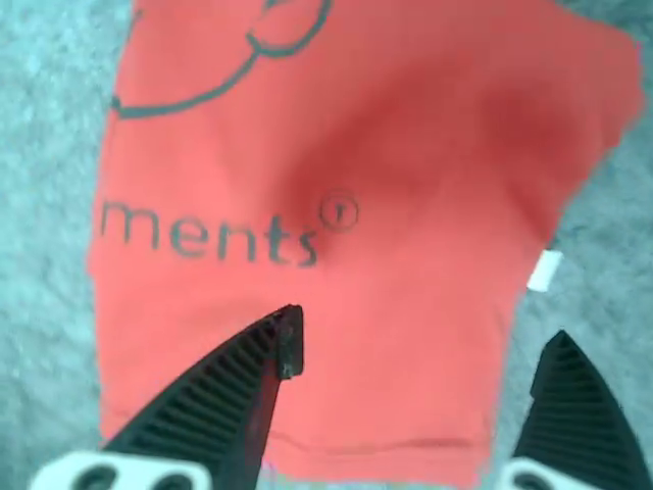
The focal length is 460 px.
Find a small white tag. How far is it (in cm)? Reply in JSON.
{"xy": [544, 271], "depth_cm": 16.3}
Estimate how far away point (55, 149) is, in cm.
16.6
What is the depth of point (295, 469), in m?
0.20
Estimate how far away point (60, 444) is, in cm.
20.8
